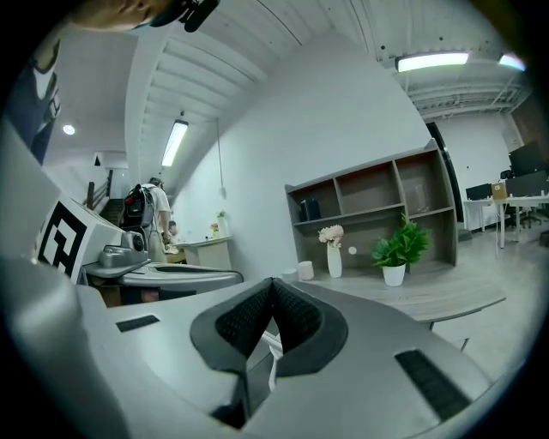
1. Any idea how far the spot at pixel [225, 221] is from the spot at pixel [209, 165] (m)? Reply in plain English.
The direct distance between the spot at pixel [225, 221] and the spot at pixel [209, 165] works out to 1.00 m.
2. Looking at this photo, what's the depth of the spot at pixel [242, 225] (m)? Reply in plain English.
In camera coordinates, the spot at pixel [242, 225] has a depth of 1.37 m.
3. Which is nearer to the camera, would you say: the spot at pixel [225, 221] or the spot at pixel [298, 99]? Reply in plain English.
Between the spot at pixel [298, 99] and the spot at pixel [225, 221], the nearer to the camera turns out to be the spot at pixel [298, 99].
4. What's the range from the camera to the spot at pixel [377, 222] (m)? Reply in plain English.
The distance between the lens and the spot at pixel [377, 222] is 0.62 m.
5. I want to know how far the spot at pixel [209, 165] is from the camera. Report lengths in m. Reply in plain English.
Relative to the camera, the spot at pixel [209, 165] sits at a depth of 1.81 m.
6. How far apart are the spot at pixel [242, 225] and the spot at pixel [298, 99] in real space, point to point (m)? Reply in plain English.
Taking depth into account, the spot at pixel [242, 225] and the spot at pixel [298, 99] are 1.32 m apart.
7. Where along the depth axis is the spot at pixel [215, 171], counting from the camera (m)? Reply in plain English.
The estimated depth of the spot at pixel [215, 171] from the camera is 1.69 m.
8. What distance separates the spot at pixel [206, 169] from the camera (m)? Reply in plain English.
The spot at pixel [206, 169] lies at roughly 1.89 m from the camera.
